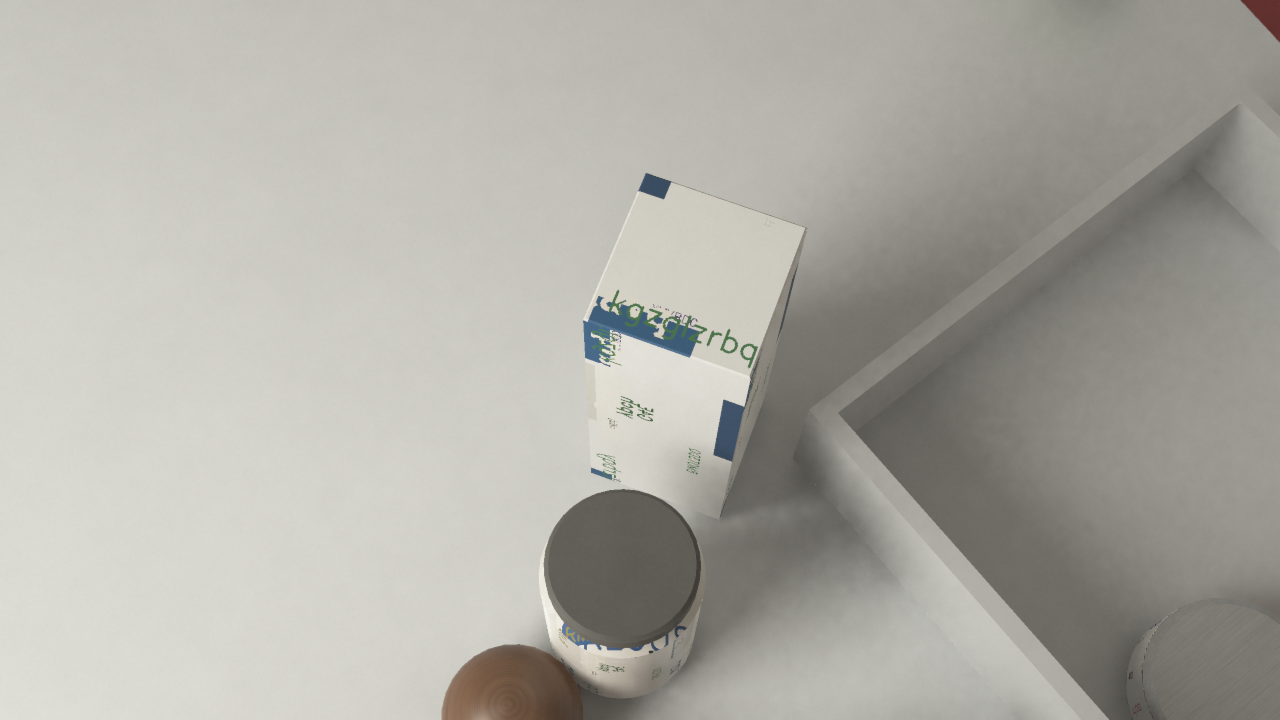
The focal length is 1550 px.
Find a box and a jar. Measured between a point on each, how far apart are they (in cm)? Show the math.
Box: at (685, 341), depth ≈ 61.9 cm
Jar: at (622, 592), depth ≈ 65.7 cm
Gap across the image ≈ 10.9 cm
Depth gap = 65.7 − 61.9 = 3.8 cm
Distance = √(gap across the image² + depth gap²) = √(10.9² + 3.8²) = 11.5 cm
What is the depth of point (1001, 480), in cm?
81.1
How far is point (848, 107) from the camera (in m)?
0.896
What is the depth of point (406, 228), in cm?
86.3
